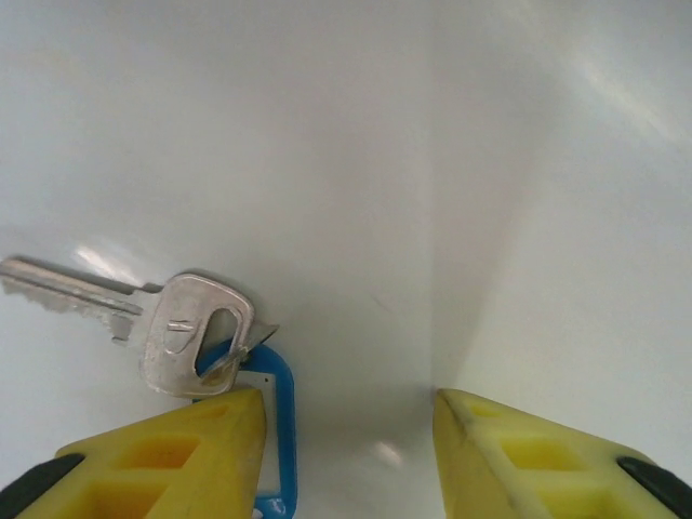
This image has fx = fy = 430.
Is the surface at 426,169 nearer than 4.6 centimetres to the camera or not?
nope

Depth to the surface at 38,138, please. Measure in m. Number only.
0.084

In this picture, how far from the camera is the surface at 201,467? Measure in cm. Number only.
6.1

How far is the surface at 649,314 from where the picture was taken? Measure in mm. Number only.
94

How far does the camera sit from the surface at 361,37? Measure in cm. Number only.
8.3

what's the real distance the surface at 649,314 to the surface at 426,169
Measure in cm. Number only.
6.0

